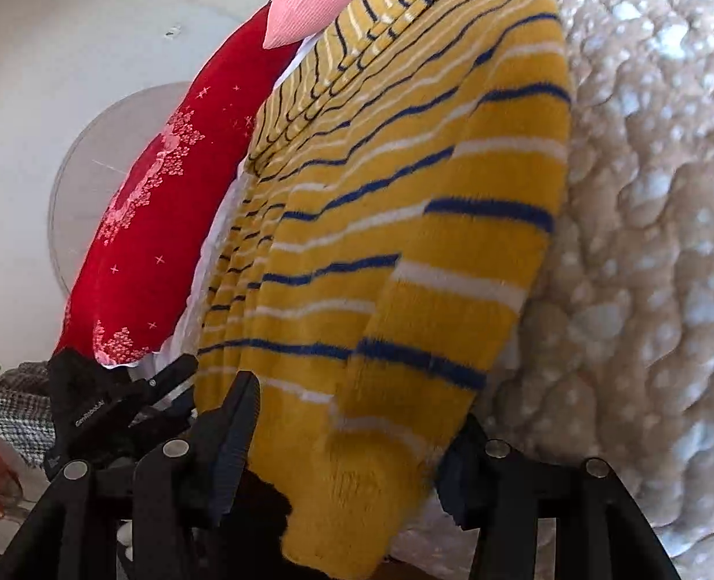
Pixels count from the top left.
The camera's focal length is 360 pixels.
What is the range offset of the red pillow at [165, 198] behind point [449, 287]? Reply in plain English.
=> The gap is 55.4 centimetres.
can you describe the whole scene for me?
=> a mustard yellow knit fabric with navy and pale stripes stretches through the middle of the view, next to a bumpy quilted beige cover with small white dots. on the left there's a red pillow with a pale floral pattern, with a bit of something pink at the top and a plain light wall behind. black gripper parts show along the bottom edge.
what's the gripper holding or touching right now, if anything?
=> it looks like it has the end of the yellow striped fabric between its black fingers.
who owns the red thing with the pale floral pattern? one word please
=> unknown
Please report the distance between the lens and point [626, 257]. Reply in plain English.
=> 6.3 centimetres, roughly.
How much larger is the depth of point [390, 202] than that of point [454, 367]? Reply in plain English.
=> I'd say 5.8 centimetres.
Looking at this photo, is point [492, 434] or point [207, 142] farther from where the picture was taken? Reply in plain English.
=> It would be point [207, 142].
